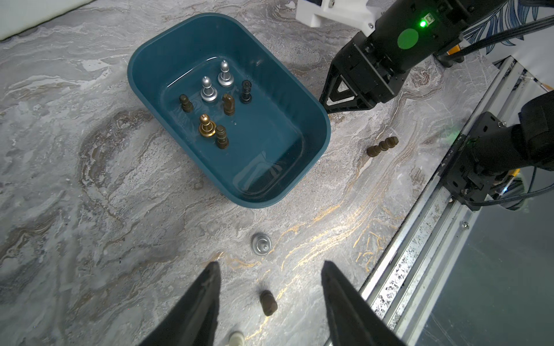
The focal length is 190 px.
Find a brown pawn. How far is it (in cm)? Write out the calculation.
Pixel: (228, 99)
Opposite edges: (227, 93), (230, 115)
Size in pixels = √((230 - 227)² + (115 - 93)²) = 22 px
True size ≈ 3.2 cm
Distance = focal length · true size / size in pixels = 190 · 3.2 / 22 = 27.6 cm
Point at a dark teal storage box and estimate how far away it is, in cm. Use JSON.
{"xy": [280, 127], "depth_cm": 30.3}
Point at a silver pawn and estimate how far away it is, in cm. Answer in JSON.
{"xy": [226, 78], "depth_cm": 29.6}
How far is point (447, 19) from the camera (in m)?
0.151
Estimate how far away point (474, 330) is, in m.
0.265
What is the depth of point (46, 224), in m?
0.223
